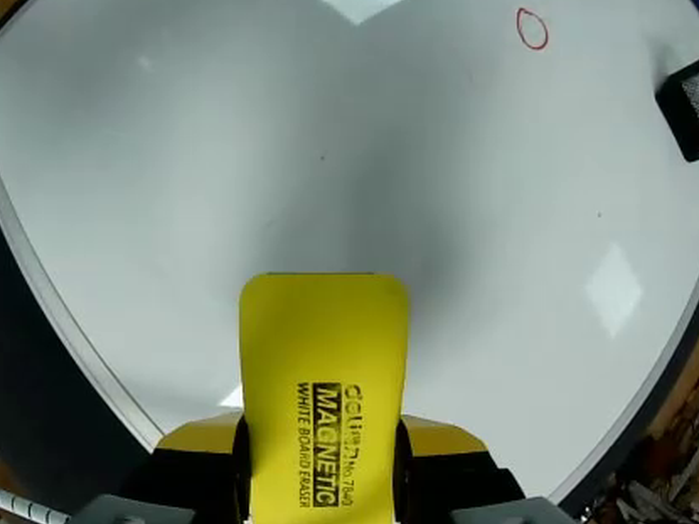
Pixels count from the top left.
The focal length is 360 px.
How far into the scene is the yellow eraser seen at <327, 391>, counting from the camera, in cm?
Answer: 9.7
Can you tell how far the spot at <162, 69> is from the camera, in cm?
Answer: 16.0
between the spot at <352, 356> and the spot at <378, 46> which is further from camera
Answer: spot at <378, 46>
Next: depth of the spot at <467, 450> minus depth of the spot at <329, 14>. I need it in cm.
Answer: -8.6
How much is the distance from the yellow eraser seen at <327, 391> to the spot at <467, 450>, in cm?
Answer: 4.4
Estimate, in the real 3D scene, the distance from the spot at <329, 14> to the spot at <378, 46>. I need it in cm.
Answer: 3.6
